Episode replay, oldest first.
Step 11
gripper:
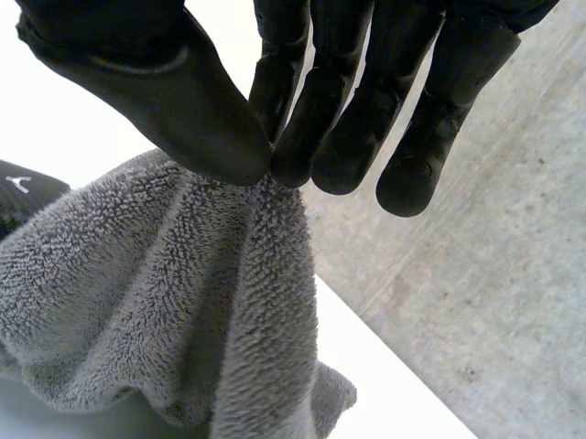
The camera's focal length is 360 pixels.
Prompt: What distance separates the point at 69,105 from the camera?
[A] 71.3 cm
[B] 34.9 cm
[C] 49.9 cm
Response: [A]

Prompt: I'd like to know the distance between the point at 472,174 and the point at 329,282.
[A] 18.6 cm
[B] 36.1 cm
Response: [B]

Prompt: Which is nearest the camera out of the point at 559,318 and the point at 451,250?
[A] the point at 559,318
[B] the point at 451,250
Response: [A]

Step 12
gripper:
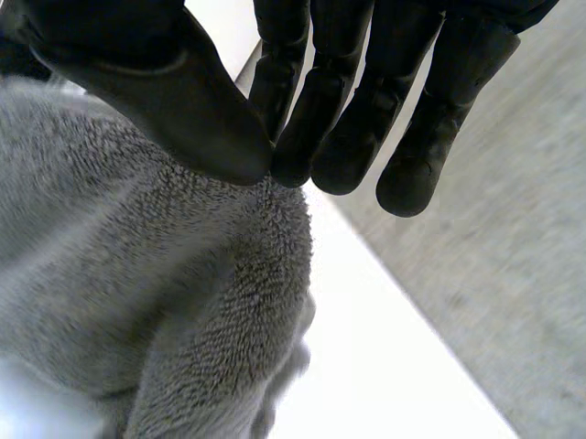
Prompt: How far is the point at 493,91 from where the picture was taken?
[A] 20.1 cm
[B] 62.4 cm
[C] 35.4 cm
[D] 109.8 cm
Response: [B]

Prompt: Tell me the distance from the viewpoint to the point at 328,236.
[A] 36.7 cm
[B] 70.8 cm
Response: [B]

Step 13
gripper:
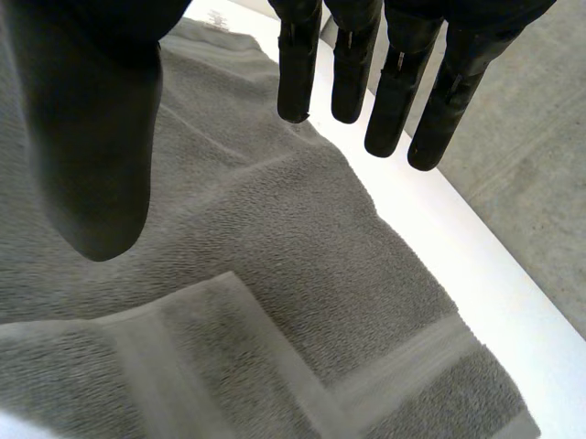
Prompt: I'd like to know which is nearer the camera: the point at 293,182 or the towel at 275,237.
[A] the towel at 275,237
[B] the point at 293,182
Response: [A]

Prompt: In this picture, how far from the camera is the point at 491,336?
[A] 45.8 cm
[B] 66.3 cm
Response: [A]

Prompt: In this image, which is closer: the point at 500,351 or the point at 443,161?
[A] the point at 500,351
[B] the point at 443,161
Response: [A]

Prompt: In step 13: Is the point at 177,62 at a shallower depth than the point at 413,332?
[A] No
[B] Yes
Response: [A]

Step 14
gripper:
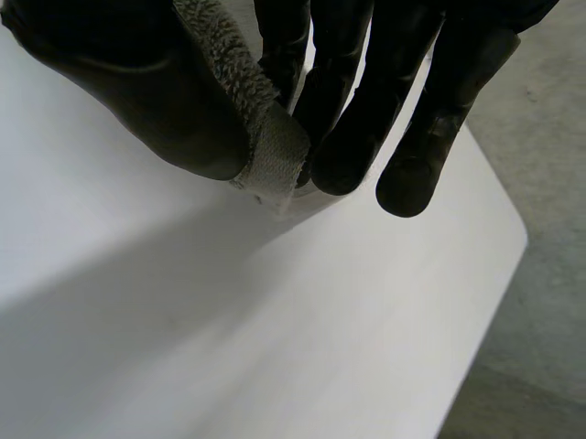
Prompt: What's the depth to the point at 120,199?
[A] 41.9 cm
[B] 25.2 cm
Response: [B]

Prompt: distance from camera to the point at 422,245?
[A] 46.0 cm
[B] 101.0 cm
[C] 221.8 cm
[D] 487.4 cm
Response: [A]

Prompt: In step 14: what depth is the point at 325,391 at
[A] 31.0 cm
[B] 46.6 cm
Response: [A]

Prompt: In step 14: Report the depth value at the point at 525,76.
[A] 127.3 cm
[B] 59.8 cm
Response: [B]

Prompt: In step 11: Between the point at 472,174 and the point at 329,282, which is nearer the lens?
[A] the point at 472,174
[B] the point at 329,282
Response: [A]

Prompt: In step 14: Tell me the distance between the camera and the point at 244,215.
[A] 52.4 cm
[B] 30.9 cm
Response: [B]

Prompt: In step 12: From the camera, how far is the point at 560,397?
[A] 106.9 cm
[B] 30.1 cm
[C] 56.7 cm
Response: [C]

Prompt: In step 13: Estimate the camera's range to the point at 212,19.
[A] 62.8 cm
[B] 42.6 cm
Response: [A]

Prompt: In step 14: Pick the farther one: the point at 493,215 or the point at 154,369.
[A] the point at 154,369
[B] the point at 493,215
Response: [B]

